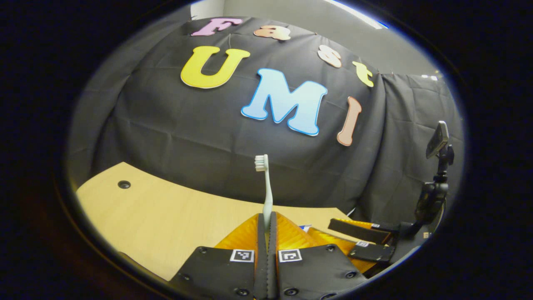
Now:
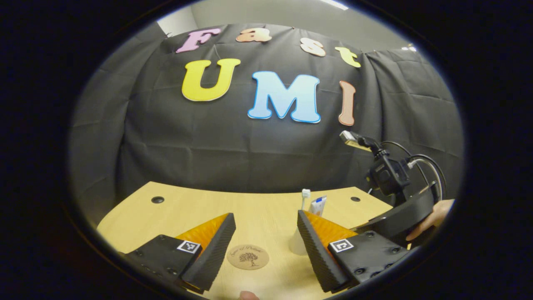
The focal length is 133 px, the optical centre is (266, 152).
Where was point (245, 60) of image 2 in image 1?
[255, 54]
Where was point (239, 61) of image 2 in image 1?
[248, 53]
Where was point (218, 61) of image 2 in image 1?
[227, 50]
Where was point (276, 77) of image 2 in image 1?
[282, 78]
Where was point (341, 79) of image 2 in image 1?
[350, 95]
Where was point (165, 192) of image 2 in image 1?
[134, 177]
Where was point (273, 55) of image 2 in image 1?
[286, 55]
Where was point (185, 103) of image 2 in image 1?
[180, 86]
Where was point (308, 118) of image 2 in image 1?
[306, 129]
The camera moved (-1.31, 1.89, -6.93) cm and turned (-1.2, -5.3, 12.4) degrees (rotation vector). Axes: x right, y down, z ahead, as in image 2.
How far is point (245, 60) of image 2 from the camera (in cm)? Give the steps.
Same point in image 1: (255, 54)
Lens distortion: too large to triangulate
Depth by eye ≈ 65.2 cm
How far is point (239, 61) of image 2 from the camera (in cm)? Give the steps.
Same point in image 1: (248, 53)
Lens distortion: too large to triangulate
Depth by eye ≈ 65.0 cm
